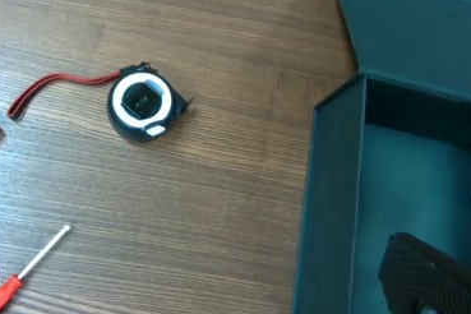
Query: In the wrist view, how should the gripper be shifted to sit in line with the small red-handled screwdriver (cm)? Just the number. Positive means right and up.
Result: -12.9, -17.0
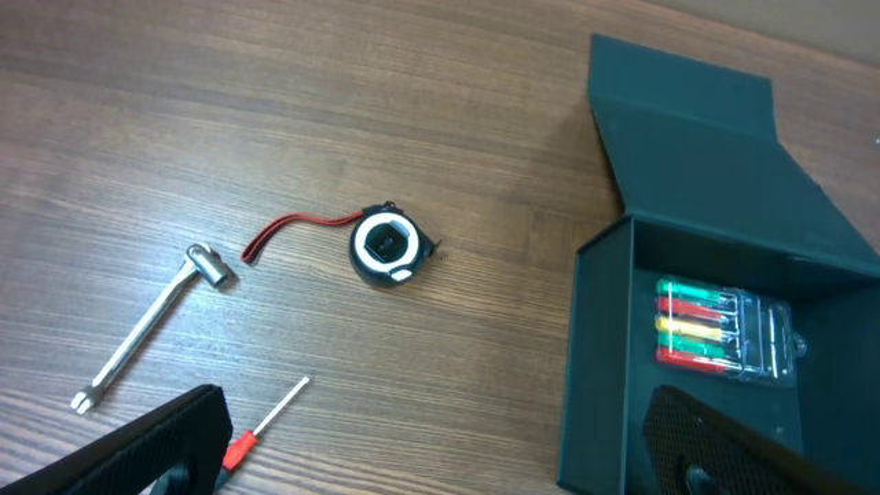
Query: In the wrist view, how should the gripper be shifted to sit in line with the small red-handled screwdriver at x=239, y=448 (cm)? Just the number. Positive means right and up.
Result: -12.9, -16.9
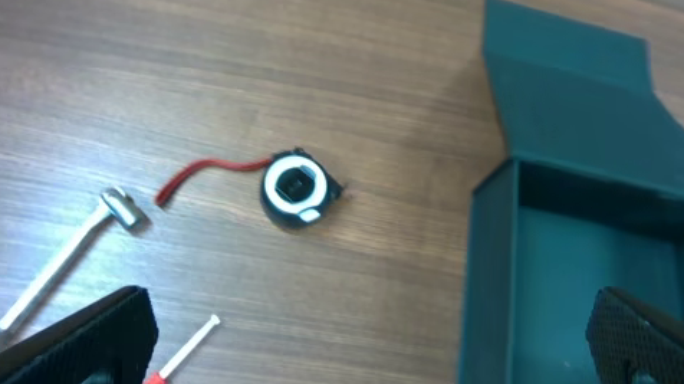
Query: In the wrist view, how should the gripper be shifted to sit in line with the small red-handled screwdriver (cm)? Just the number. Positive means right and up.
Result: -12.8, -19.5
